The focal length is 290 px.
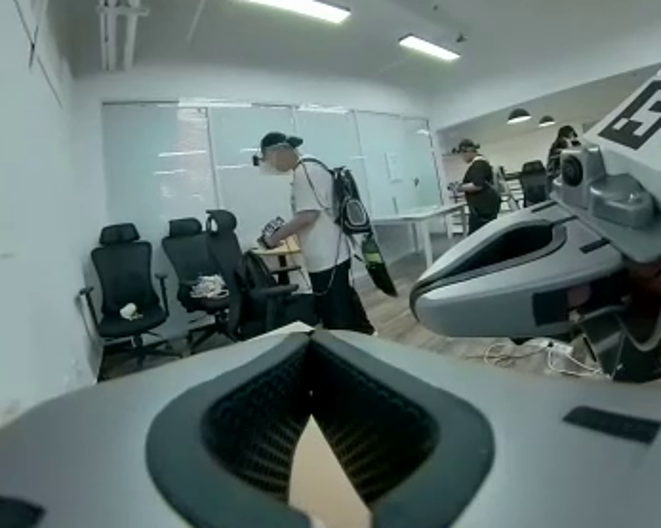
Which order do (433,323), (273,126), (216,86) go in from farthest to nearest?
(273,126)
(216,86)
(433,323)

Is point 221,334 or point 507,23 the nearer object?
point 221,334

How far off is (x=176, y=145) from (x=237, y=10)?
1798 mm

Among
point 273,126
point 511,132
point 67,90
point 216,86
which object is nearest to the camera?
point 67,90

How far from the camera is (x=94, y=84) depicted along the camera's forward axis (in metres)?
1.86

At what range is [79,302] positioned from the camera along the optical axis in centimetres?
172.3

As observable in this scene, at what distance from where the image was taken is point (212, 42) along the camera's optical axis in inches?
98.94

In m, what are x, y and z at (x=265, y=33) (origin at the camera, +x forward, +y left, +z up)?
(2.869, 0.802, 2.945)

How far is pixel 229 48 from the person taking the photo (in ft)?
8.74

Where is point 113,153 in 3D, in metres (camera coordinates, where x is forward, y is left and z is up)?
(2.149, 2.079, 0.970)

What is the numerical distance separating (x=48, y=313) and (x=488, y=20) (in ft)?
21.74

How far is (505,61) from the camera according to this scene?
376.7 centimetres

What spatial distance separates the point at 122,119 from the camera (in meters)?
2.14

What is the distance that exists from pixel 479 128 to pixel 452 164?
0.89 meters

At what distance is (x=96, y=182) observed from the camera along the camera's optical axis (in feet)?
6.77

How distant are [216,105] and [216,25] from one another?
1.06 meters

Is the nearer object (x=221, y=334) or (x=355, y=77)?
(x=221, y=334)

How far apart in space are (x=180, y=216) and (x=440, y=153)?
483.4cm

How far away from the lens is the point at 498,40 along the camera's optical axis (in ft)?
12.01

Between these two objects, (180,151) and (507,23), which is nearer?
(180,151)

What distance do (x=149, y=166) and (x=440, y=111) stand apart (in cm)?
509.7

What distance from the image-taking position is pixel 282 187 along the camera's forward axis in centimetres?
334.9

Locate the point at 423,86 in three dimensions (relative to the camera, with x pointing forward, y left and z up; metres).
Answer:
(4.950, -1.972, 3.458)
